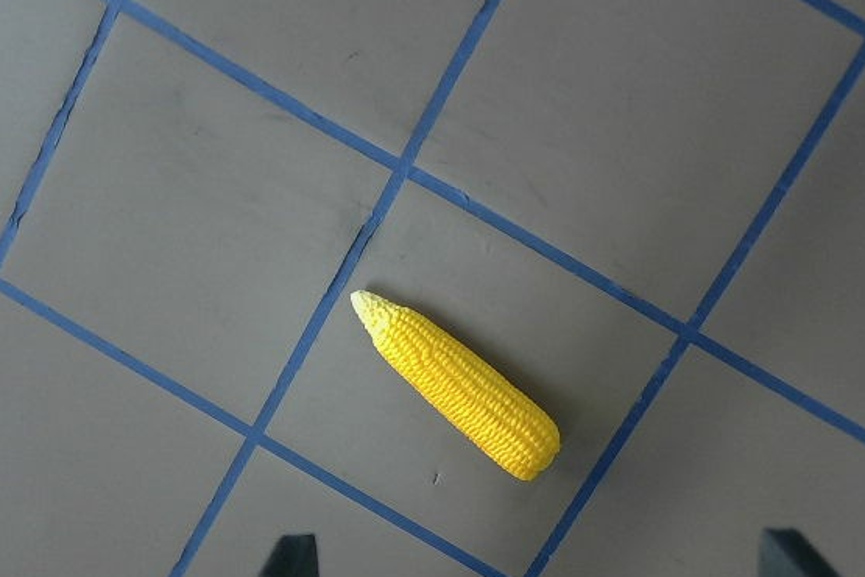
range to the corn at (x=457, y=390) from gripper tips: 337 mm.
